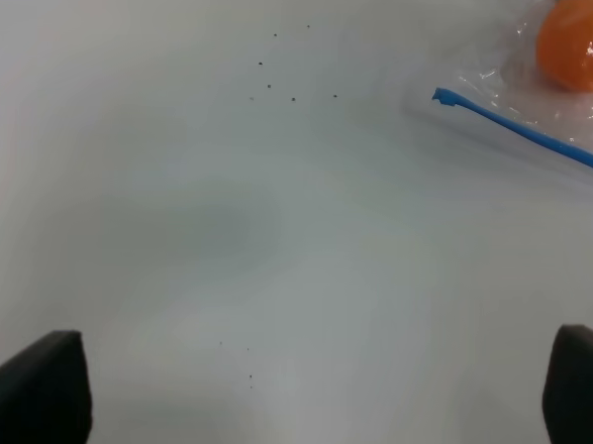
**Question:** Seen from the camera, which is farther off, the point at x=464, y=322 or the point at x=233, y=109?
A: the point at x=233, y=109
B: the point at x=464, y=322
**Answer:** A

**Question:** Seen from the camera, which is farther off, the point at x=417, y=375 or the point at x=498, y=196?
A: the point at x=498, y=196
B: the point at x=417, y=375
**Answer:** A

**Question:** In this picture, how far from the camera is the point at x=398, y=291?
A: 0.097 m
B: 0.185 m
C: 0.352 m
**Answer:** C

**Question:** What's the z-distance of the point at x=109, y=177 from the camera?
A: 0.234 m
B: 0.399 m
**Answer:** B

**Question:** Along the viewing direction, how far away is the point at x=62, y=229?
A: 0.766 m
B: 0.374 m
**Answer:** B

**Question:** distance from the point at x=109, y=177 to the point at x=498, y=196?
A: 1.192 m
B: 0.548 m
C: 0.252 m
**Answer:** C

